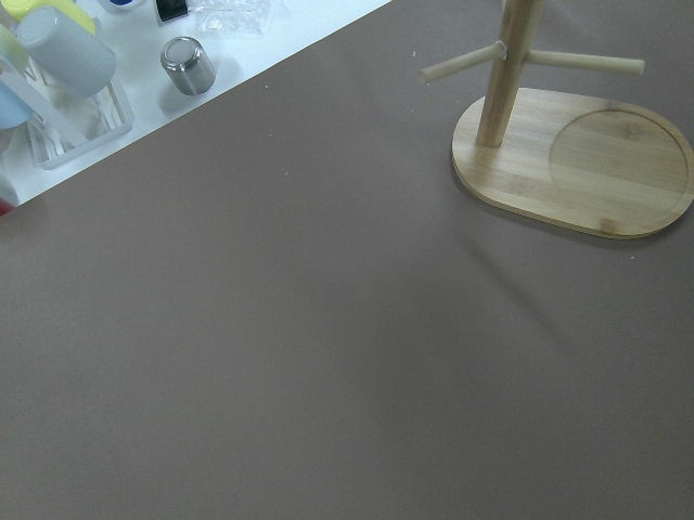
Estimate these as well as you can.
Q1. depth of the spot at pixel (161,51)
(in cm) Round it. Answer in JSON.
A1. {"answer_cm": 70}

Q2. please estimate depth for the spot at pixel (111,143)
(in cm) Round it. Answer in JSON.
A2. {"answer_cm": 66}

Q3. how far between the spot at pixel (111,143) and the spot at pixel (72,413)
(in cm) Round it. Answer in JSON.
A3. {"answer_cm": 36}

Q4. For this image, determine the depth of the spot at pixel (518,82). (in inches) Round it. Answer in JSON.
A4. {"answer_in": 16}

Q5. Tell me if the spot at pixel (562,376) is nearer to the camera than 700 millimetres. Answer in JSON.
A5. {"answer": true}

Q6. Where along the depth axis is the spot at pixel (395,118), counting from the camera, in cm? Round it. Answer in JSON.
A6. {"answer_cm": 51}

